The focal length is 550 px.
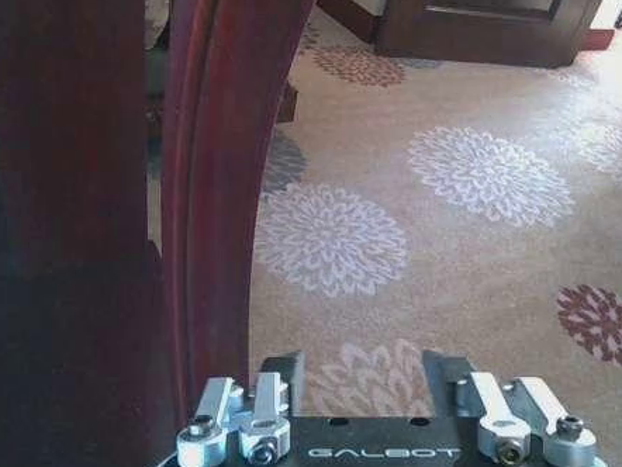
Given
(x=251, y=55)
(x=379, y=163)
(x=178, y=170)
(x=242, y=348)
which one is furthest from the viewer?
(x=379, y=163)

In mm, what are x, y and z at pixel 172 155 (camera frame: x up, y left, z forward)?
(52, 91, 370)

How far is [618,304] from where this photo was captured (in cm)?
109.0

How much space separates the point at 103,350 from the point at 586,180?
1.296m

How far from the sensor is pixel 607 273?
1.163 metres

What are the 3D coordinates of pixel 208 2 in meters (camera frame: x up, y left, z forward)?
(0.115, 0.050, 0.278)

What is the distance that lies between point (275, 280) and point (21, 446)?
466 mm

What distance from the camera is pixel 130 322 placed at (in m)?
0.785

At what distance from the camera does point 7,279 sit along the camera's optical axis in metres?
0.792

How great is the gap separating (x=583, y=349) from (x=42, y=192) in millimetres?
920

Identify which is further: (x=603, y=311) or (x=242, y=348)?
(x=603, y=311)

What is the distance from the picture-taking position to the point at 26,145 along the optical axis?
0.683 meters

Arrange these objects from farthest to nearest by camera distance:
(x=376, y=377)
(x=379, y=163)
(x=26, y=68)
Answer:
(x=379, y=163) → (x=376, y=377) → (x=26, y=68)

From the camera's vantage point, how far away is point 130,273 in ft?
2.787

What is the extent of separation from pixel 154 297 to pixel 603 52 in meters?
2.397

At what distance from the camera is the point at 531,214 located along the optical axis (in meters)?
1.289

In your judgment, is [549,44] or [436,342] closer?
[436,342]

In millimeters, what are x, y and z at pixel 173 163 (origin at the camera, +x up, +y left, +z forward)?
(47, 92, 376)

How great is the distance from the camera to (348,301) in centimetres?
97.2

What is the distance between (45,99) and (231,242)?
14.51 inches

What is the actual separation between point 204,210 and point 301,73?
132.9 centimetres

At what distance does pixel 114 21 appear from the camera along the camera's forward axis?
0.638 meters

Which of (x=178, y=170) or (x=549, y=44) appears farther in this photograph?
(x=549, y=44)
